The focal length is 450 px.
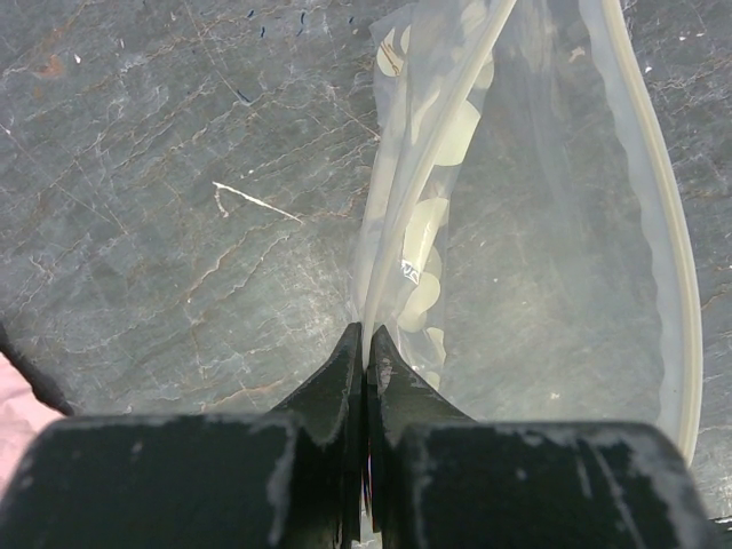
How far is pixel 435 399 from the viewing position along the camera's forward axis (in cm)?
8.6

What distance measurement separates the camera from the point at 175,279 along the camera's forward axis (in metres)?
0.320

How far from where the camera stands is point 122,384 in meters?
0.336

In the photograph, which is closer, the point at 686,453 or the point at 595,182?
the point at 595,182

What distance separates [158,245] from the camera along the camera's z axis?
1.039ft

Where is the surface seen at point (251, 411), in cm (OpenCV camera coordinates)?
(-9.2, 10.3, 33.4)

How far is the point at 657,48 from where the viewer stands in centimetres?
28.0

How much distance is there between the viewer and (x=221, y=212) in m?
0.311

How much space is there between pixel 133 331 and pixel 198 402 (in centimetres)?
7.1

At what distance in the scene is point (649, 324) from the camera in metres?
0.309

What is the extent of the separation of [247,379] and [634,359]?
0.916ft

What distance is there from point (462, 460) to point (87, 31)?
37.3cm

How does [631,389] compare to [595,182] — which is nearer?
[595,182]

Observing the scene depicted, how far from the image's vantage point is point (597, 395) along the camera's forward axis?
1.047 ft

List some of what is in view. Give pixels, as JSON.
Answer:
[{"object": "zipper", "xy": [395, 219]}, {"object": "clear zip-top bag", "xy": [538, 229]}]

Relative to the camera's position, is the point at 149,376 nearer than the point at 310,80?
No

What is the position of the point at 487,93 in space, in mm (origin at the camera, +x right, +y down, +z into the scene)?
(75, -118, 291)

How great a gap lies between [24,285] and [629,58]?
0.449 meters
